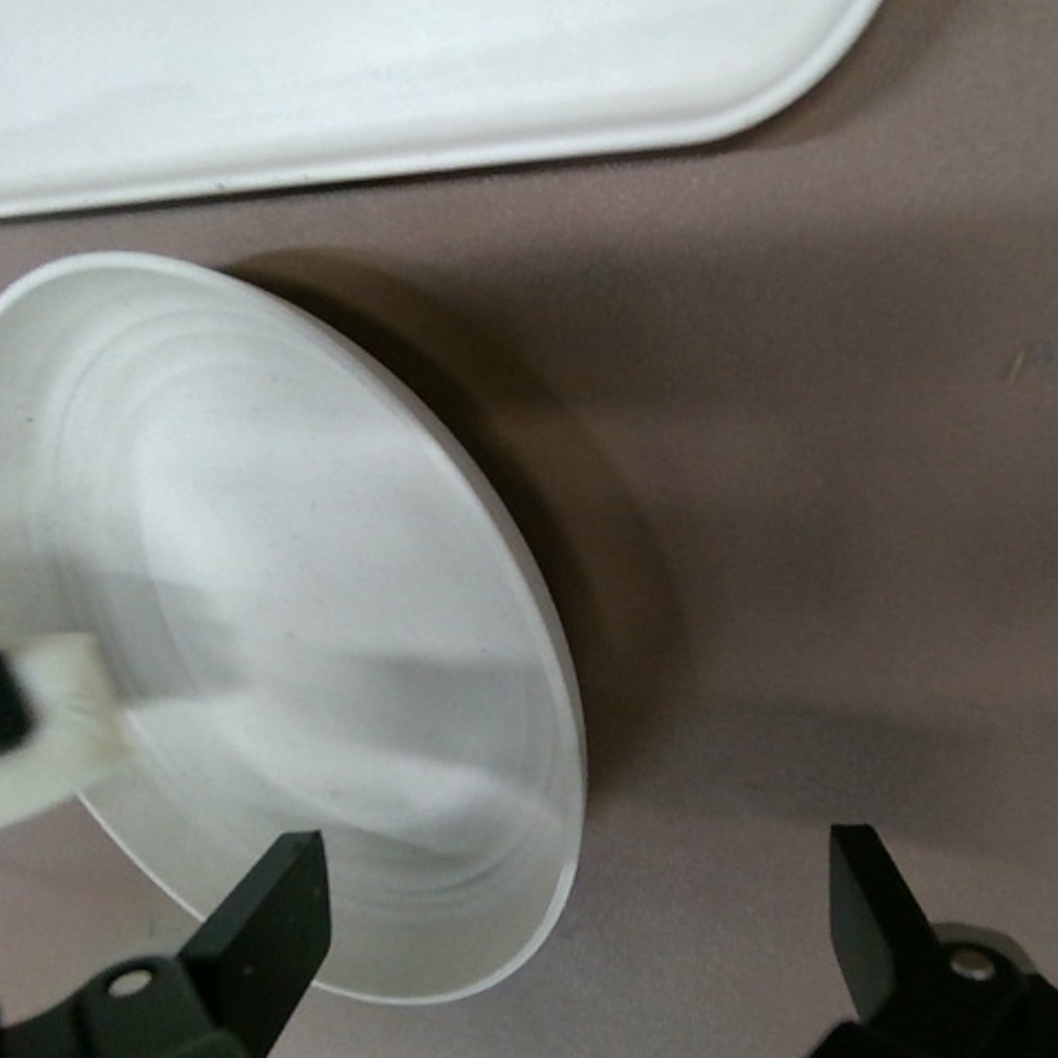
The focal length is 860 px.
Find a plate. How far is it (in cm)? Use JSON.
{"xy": [197, 483], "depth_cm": 22.3}
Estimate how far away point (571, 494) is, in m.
0.177
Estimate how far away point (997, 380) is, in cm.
13.5
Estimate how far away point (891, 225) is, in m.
0.133
